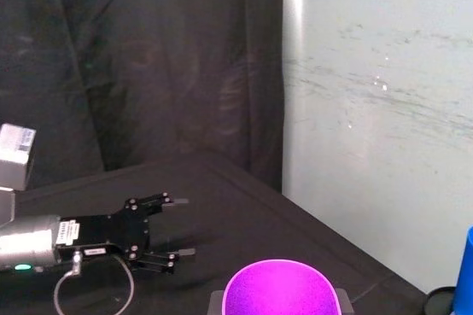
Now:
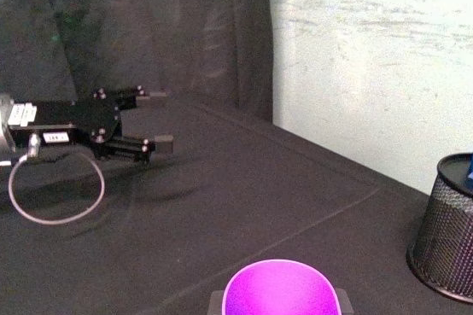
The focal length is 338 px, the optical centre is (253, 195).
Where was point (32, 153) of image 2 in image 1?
[76, 270]
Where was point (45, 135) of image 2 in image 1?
[86, 250]
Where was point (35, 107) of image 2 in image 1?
[78, 224]
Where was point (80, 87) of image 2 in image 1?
[105, 150]
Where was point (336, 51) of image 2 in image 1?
[344, 116]
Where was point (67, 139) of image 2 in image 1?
[104, 252]
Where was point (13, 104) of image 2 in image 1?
[59, 221]
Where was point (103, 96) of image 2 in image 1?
[135, 207]
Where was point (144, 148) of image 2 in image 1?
[170, 264]
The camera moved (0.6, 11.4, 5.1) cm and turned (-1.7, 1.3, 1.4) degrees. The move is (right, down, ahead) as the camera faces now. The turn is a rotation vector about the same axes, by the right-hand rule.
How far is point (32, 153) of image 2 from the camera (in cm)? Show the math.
Same point in image 1: (76, 270)
Lens distortion: small
Without the rotation = (76, 270) rotated by (1.7, -1.3, -1.4) degrees = (69, 265)
Parallax in y = 265 - 153 = 112 px
Pixels from centre = 265 - 195 = 70 px
Depth = (focal length * move down - pixels from centre * move ahead) / parallax = (338 * 11.4 - 70 * 5.1) / 112 = (3853.2 - 357) / 112 = 3496.2 / 112 = 31.2 cm
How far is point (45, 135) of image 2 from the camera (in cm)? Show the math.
Same point in image 1: (86, 250)
Lens distortion: small
Without the rotation = (86, 250) rotated by (1.7, -1.3, -1.4) degrees = (78, 245)
Parallax in y = 245 - 135 = 110 px
Pixels from centre = 245 - 195 = 50 px
Depth = (focal length * move down - pixels from centre * move ahead) / parallax = (338 * 11.4 - 50 * 5.1) / 110 = (3853.2 - 255) / 110 = 3598.2 / 110 = 32.7 cm
